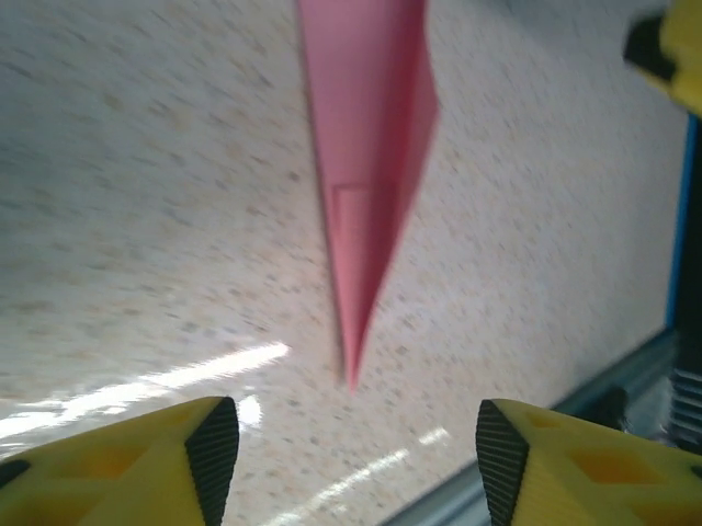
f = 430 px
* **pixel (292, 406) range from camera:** 18.8 centimetres
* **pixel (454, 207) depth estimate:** 24.1 centimetres
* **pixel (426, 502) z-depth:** 26.1 centimetres
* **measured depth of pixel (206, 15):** 14.4 centimetres
